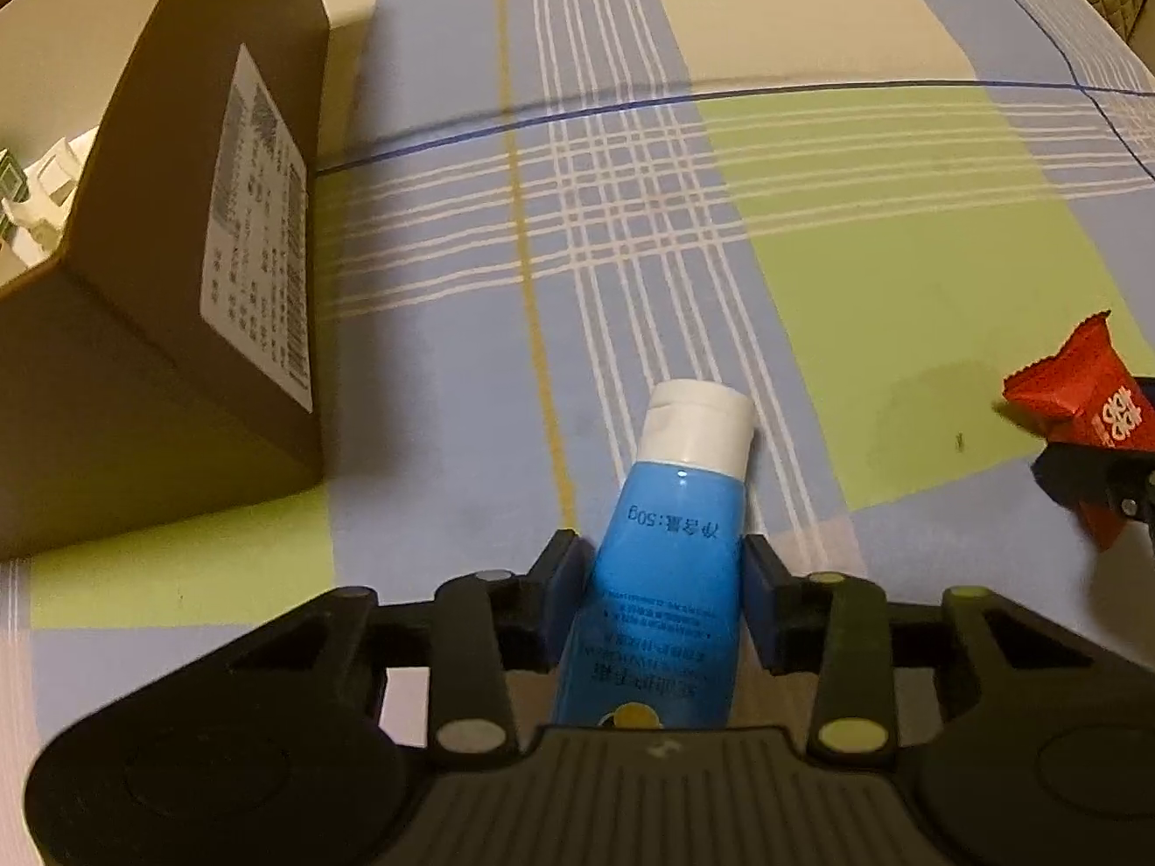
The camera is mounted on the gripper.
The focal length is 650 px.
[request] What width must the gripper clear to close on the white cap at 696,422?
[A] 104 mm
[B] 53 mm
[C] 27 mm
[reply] [C] 27 mm
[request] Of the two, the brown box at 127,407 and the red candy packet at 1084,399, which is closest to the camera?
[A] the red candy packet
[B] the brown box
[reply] [B] the brown box
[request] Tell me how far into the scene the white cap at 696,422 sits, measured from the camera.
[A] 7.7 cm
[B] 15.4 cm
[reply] [B] 15.4 cm
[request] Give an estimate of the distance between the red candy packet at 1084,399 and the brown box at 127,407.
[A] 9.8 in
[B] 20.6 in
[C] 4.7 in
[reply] [A] 9.8 in
